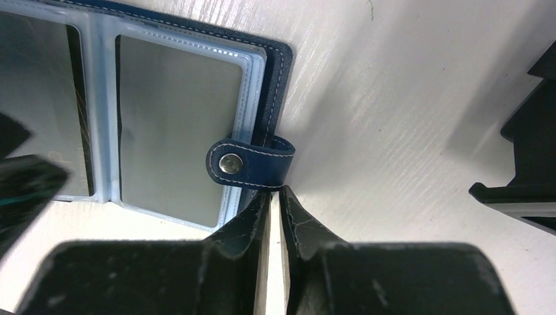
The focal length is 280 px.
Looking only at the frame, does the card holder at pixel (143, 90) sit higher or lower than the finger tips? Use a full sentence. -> The card holder at pixel (143, 90) is higher in the frame.
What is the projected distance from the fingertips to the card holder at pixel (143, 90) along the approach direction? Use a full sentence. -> Looking down the gripper's axis, the fingertips are behind the card holder at pixel (143, 90) by 1.9 centimetres.
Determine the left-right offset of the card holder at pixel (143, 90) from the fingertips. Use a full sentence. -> The TCP must translate sideways to align with the card holder at pixel (143, 90), by 5.6 centimetres left.
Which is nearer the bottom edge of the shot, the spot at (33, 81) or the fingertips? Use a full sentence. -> The fingertips are nearer the bottom of the shot than the spot at (33, 81).
